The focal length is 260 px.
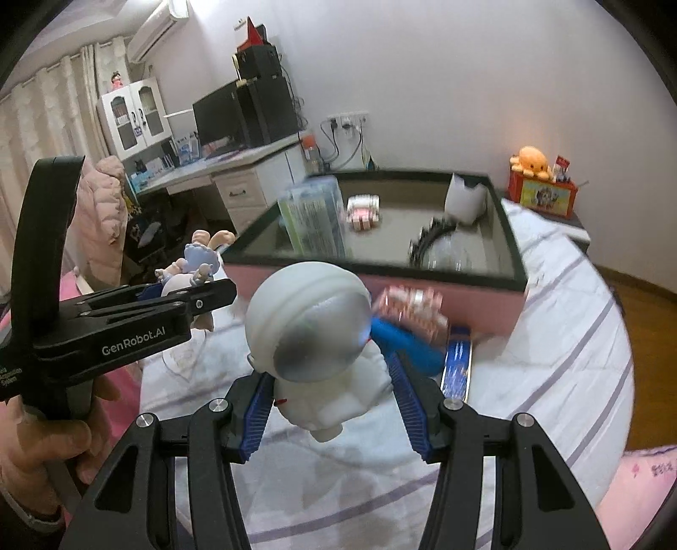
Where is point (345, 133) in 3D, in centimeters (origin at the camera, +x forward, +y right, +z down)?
(126.2, 6.6, -86.4)

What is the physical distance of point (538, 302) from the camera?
19.3cm

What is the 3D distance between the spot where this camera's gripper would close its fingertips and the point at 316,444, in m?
0.070

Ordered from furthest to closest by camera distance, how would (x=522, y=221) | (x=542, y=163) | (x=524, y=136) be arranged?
1. (x=524, y=136)
2. (x=542, y=163)
3. (x=522, y=221)

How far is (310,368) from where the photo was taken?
80mm

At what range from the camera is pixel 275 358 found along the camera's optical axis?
2.93 inches

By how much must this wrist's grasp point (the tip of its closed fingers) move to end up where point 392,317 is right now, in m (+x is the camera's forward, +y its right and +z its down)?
(0.045, 0.039, -0.018)

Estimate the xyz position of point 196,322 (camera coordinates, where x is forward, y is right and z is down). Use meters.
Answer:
(0.155, -0.091, 0.021)

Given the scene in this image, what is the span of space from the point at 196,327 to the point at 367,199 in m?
0.270

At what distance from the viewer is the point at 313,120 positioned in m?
1.281

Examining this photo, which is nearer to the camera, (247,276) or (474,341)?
(474,341)

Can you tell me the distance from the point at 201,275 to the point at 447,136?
1332 mm

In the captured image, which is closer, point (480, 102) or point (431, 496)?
point (431, 496)

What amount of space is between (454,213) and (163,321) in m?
0.326

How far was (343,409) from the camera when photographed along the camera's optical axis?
8.8 centimetres

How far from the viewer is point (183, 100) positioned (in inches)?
57.71

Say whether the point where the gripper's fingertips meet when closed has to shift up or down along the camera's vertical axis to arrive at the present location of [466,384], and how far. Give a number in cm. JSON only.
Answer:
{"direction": "down", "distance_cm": 2.6}

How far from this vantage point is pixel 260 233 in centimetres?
30.6

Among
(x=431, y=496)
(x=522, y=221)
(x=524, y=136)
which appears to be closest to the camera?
(x=431, y=496)

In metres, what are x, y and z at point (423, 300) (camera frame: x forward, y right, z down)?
(0.163, 0.058, 0.007)

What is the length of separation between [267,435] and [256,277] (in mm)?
148

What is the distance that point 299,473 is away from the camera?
0.136 meters

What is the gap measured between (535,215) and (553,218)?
85.2 centimetres

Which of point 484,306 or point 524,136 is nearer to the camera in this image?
point 484,306

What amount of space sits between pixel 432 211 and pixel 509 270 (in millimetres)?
184

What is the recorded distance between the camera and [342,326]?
0.262 ft

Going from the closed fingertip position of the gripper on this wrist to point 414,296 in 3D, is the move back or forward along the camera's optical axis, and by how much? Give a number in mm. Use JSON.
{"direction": "forward", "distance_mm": 39}
